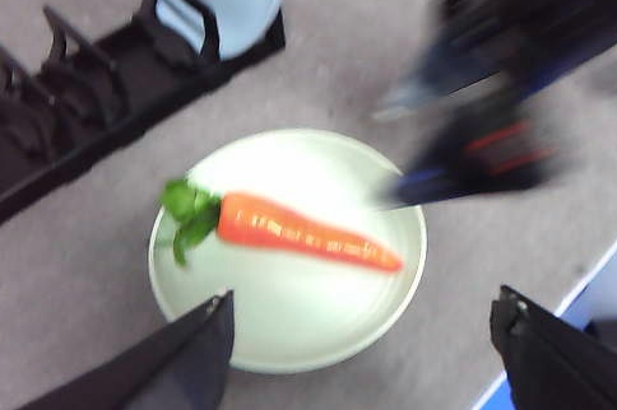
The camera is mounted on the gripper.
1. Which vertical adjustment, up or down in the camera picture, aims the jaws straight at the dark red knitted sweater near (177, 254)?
I can't answer that: there isn't a dark red knitted sweater in the photo.
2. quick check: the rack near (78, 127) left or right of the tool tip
Left.
